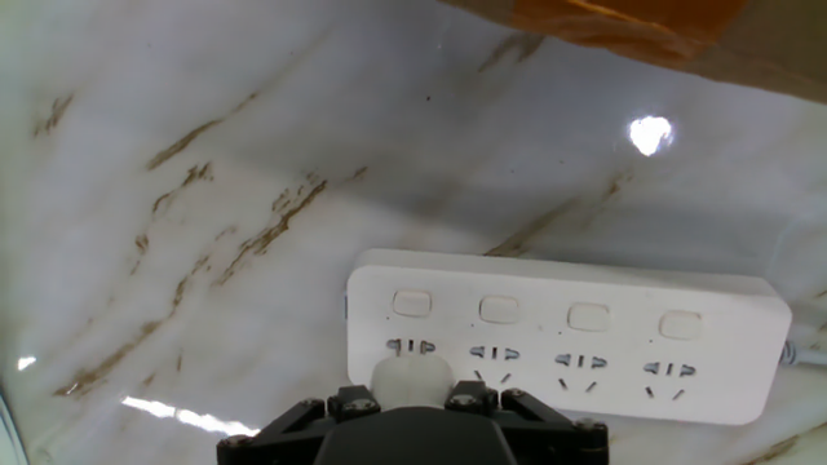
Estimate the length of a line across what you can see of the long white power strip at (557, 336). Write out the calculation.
Physical size ≈ 20.8 cm
Opposite edges: (347, 320), (779, 353)
Size in the image = √((779 - 347)² + (353 - 320)²) = 433 px
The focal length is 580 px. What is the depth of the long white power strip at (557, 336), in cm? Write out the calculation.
Depth = focal length × physical size / size in the image = 580 × 20.8 / 433 = 27.9 cm
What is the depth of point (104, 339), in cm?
34.9
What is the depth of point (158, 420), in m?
0.369
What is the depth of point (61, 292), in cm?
33.9
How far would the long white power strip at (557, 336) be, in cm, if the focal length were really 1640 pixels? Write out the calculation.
Depth = focal length × physical size / size in the image = 1640 × 20.8 / 433 = 78.8 cm
